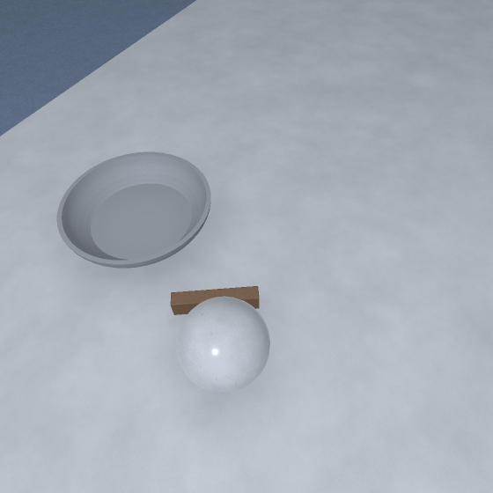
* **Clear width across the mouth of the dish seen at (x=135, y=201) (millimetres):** 137
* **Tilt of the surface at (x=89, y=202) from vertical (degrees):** 46
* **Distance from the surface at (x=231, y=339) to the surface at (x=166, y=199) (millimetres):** 205
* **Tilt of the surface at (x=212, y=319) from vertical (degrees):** 79
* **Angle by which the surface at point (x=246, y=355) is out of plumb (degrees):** 42
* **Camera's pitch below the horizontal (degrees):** 54
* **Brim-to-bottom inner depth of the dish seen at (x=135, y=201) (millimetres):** 25
